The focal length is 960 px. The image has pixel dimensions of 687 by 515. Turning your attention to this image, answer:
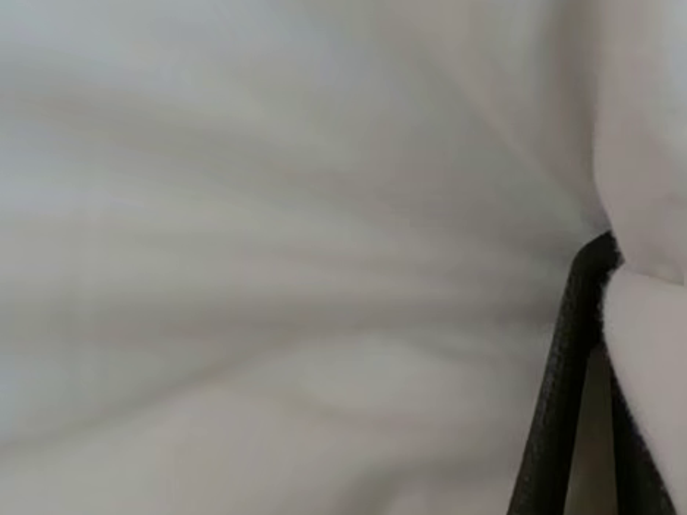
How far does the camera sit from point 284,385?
0.545 feet

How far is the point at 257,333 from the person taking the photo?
6.49 inches

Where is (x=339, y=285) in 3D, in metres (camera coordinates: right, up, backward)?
(0.000, -0.005, -0.158)

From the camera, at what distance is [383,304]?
158 millimetres

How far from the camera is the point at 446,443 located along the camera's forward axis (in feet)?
0.49

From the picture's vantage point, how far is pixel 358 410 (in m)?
0.16

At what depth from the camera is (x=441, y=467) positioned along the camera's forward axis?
150 millimetres

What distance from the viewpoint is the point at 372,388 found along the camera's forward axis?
6.29 inches

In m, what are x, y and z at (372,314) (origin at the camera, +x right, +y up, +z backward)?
(0.005, -0.009, -0.160)

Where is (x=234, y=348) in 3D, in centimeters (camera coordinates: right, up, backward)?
(-1.7, -1.5, -16.6)

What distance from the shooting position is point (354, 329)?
162 mm

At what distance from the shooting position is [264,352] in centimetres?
16.7
